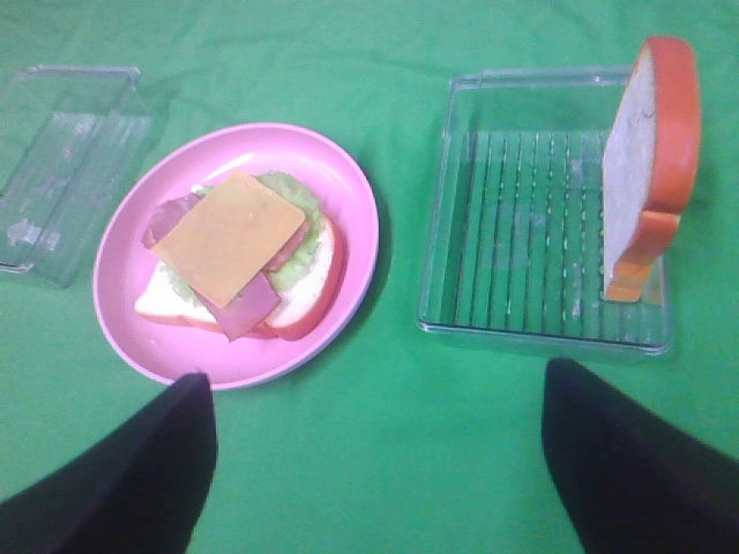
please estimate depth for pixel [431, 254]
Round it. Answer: 37 centimetres.
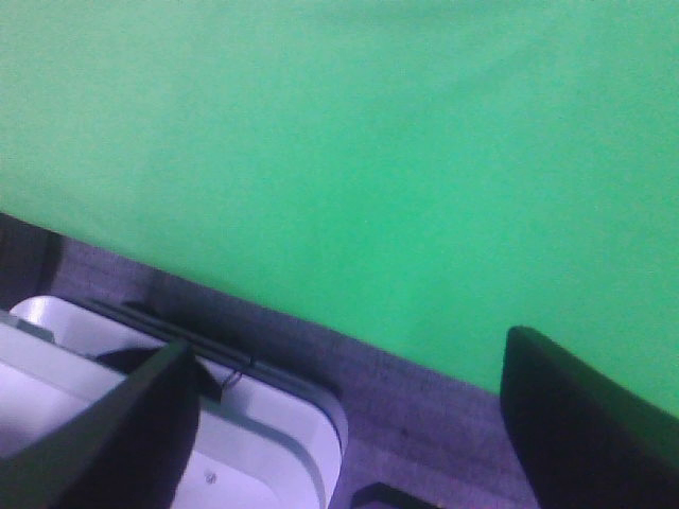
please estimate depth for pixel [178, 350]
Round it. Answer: 11 centimetres.
